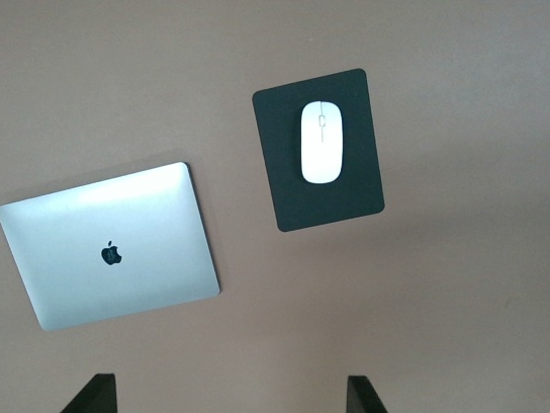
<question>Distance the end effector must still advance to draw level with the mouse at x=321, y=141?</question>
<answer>about 397 mm</answer>
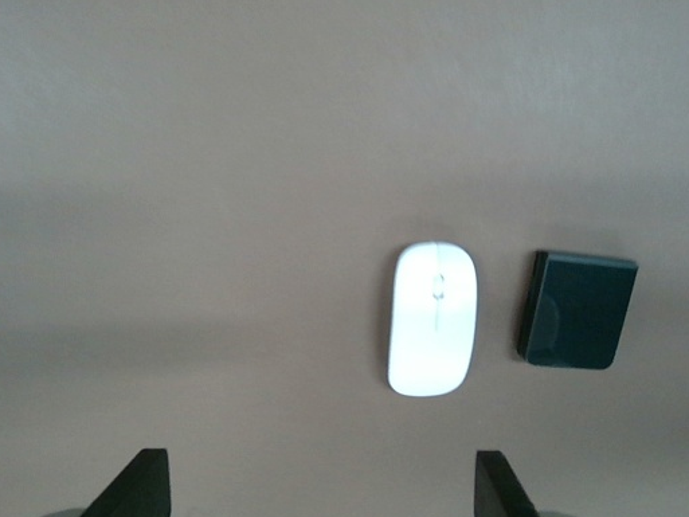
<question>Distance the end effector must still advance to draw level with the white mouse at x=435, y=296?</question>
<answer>about 180 mm</answer>
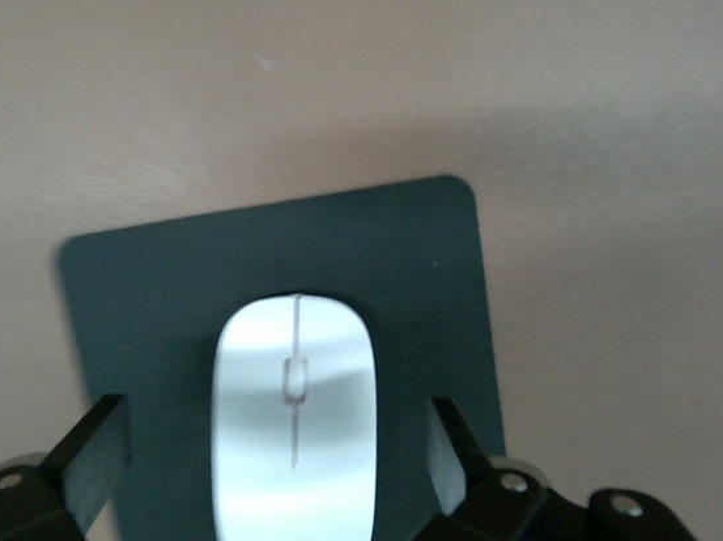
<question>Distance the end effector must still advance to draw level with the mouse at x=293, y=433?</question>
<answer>about 7 mm</answer>
